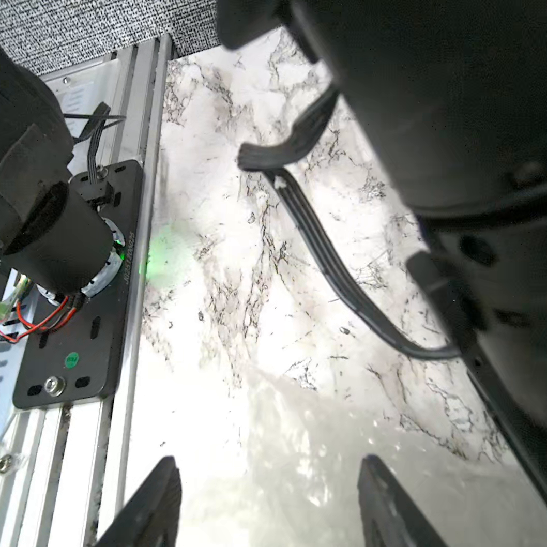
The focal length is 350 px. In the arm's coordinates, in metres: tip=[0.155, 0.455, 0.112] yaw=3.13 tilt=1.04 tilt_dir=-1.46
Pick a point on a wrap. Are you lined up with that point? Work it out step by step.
Wrap: pixel (301, 497)
Going straight down, the gripper lands at: (312, 499)
Error right in the image ≈ -0.006 m
Error up in the image ≈ 0.001 m
Image right, in the arm's axes = (cos(yaw), sin(yaw)) = (cos(3.13), sin(3.13)) = (-1.000, 0.012)
Image up, in the arm's axes = (-sin(yaw), cos(yaw)) = (-0.012, -1.000)
Move = error right · image right + error up · image up = -0.006 · (-1.000, 0.012) + 0.001 · (-0.012, -1.000) = (0.006, -0.001) m
New position = tip + move = (0.155, 0.455) + (0.006, -0.001) = (0.161, 0.454) m
Distance to move = √(0.006² + (-0.001)²) = 0.006 m
Lined up (within 0.02 m)? 0.006 < 0.02, so yes
